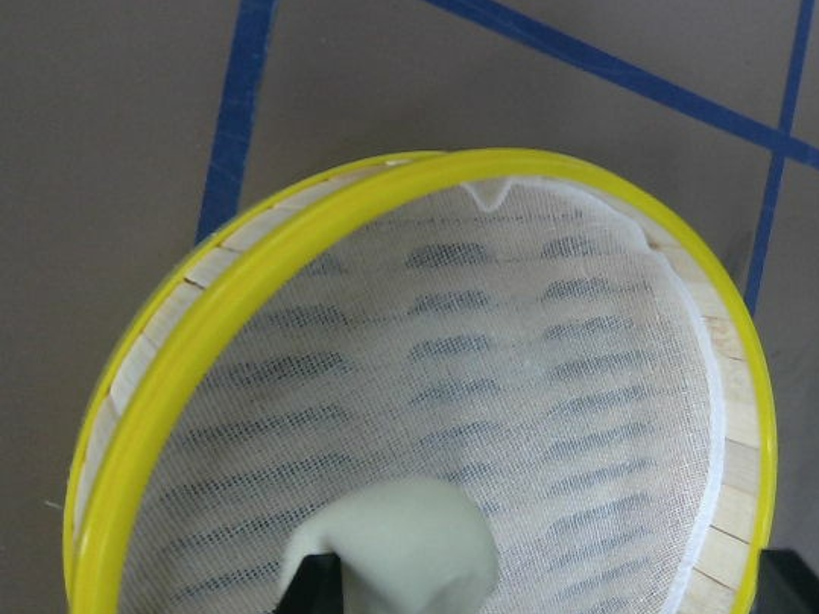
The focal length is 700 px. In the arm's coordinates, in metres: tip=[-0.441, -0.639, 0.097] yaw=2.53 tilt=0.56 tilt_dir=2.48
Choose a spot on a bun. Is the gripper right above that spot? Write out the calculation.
Bun: pixel (401, 566)
Where the gripper would land: (464, 513)
Gap right in the picture ≈ -0.025 m
Gap up in the picture ≈ -0.003 m
Picture right, in the arm's axes = (cos(yaw), sin(yaw)) = (cos(2.53), sin(2.53)) = (-0.819, 0.574)
Picture up, in the arm's axes = (-sin(yaw), cos(yaw)) = (-0.574, -0.819)
Move = gap right · picture right + gap up · picture up = -0.025 · (-0.819, 0.574) + (-0.003) · (-0.574, -0.819) = (0.022, -0.012) m
Goal = tip + move = (-0.441, -0.639) + (0.022, -0.012) = (-0.419, -0.651) m
Length of the move = √(0.022² + (-0.012)²) = 0.025 m
Lined up (within 0.02 m)? 0.025 ≥ 0.02, so no
